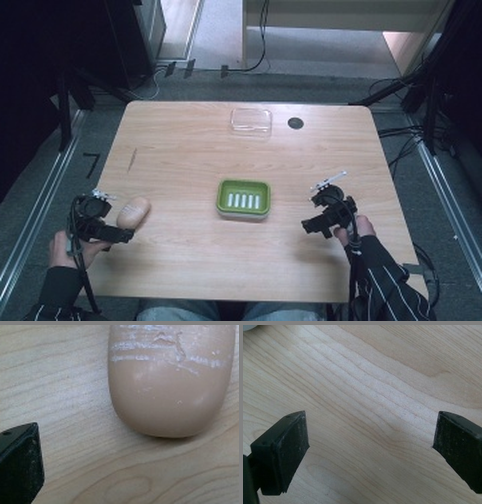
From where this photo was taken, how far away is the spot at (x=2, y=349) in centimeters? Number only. 14.8
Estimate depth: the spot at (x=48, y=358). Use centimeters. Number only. 14.5
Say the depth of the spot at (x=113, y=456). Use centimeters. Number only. 13.6
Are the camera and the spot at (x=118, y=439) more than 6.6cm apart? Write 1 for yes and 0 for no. 1
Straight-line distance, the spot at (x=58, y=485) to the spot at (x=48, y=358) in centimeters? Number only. 6.8
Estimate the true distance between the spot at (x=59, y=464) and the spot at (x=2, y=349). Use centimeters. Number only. 7.0
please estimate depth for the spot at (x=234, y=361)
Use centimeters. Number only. 13.4
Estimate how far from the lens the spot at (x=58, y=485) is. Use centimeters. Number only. 13.8
